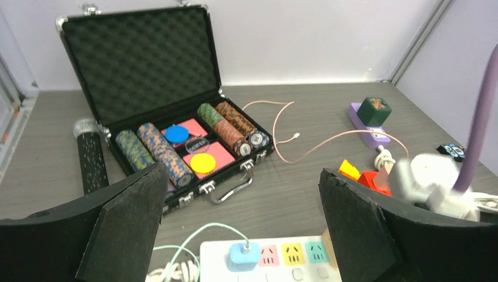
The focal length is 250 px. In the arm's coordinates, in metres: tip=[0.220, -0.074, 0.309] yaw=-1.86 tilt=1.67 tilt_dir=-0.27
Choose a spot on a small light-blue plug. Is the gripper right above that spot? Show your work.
Small light-blue plug: at (242, 254)
Where the gripper would land: below the picture
Offset right in the picture ~ 0.032 m
Offset up in the picture ~ 0.045 m
Picture right, in the arm's axes = (cos(yaw), sin(yaw)) = (cos(-1.86), sin(-1.86)) = (-0.285, -0.958)
Picture up, in the arm's axes = (-sin(yaw), cos(yaw)) = (0.958, -0.285)
Move = offset right * picture right + offset up * picture up = 0.032 * (-0.285, -0.958) + 0.045 * (0.958, -0.285) = (0.034, -0.043) m
New position = tip + move = (0.220, -0.074) + (0.034, -0.043) = (0.254, -0.117) m
Distance to move = sqrt(0.034**2 + (-0.043)**2) = 0.055 m
Lined up (within 0.02 m)? 0.055 >= 0.02, so no
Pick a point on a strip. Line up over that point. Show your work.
Strip: at (282, 261)
Where the gripper would land: below the picture
Offset right in the picture ~ 0.101 m
Offset up in the picture ~ 0.055 m
Picture right, in the arm's axes = (cos(yaw), sin(yaw)) = (cos(-1.86), sin(-1.86)) = (-0.285, -0.958)
Picture up, in the arm's axes = (-sin(yaw), cos(yaw)) = (0.958, -0.285)
Move = offset right * picture right + offset up * picture up = 0.101 * (-0.285, -0.958) + 0.055 * (0.958, -0.285) = (0.024, -0.112) m
New position = tip + move = (0.220, -0.074) + (0.024, -0.112) = (0.244, -0.186) m
Distance to move = sqrt(0.024**2 + (-0.112)**2) = 0.115 m
Lined up before the move (within 0.02 m)? 0.115 >= 0.02, so no
